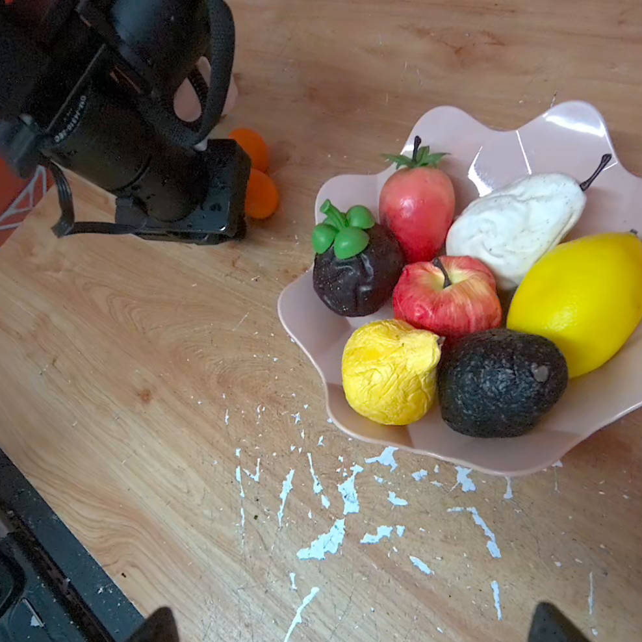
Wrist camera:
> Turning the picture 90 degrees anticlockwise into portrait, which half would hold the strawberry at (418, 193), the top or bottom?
top
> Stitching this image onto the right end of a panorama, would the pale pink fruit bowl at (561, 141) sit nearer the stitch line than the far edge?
no
